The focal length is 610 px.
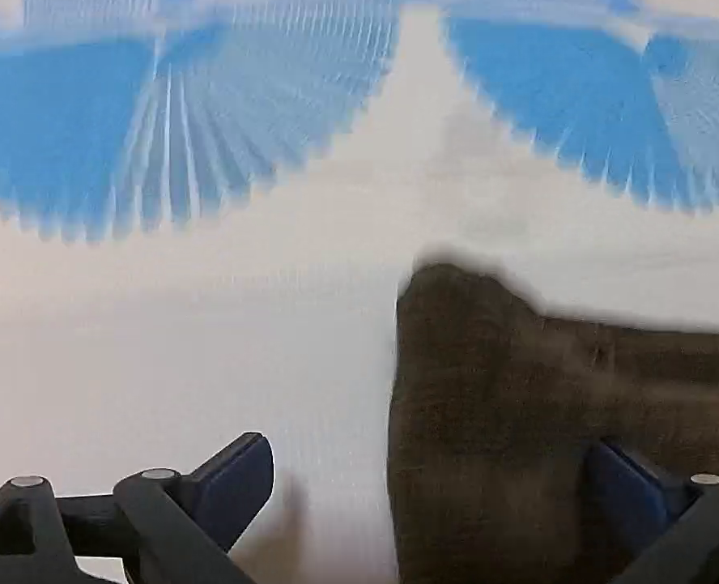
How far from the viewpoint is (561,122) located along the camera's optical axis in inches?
12.23

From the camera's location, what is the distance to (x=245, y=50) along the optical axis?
32.2 cm

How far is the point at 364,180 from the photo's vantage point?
0.938 ft

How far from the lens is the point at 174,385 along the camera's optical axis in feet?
0.78

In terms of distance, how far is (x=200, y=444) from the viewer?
227 millimetres

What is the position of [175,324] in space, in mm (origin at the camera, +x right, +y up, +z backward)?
(-79, -13, -249)

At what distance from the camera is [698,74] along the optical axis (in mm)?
341

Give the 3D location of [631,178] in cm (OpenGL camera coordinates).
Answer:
(14.4, 6.2, -29.6)

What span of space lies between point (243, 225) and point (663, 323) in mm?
202

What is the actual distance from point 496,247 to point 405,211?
4.6 centimetres

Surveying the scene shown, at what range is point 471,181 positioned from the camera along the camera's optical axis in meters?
0.29

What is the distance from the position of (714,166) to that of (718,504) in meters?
0.29

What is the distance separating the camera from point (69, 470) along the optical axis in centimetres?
21.8

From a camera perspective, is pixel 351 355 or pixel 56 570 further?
pixel 351 355

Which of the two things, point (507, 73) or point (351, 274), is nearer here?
point (351, 274)

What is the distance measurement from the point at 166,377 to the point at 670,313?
0.23 metres

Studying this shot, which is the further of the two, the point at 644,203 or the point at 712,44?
the point at 712,44
